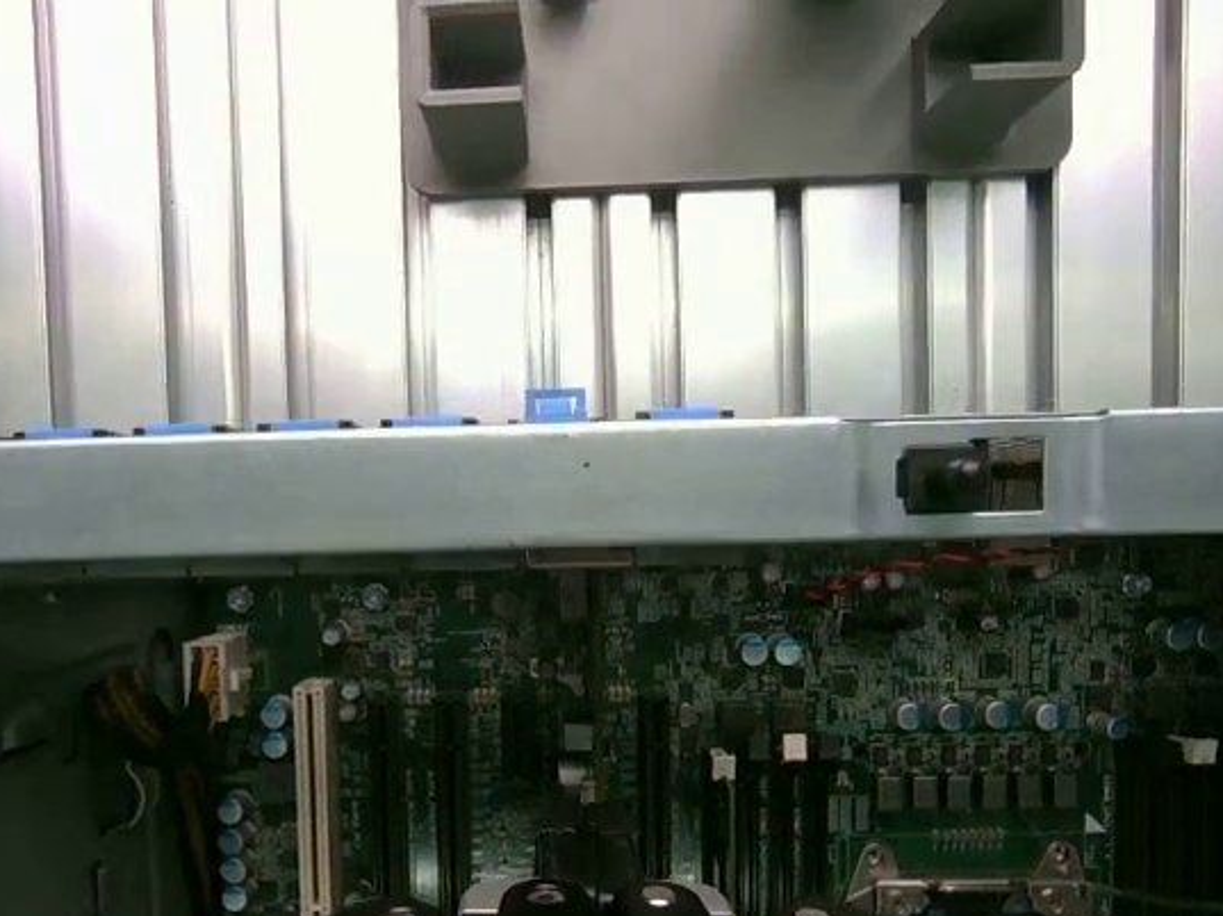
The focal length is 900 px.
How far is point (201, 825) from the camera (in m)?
0.268
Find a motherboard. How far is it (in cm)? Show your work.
Location: (882, 728)
Edge pixels: (222, 769), (1126, 769)
Size in pixels = 1126 - 222 = 904 px
Real size: about 27.5 cm
Distance from the camera = focal length * real size / size in pixels = 900 * 27.5 / 904 = 27.4 cm
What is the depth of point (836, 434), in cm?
12.0
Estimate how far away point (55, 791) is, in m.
0.205
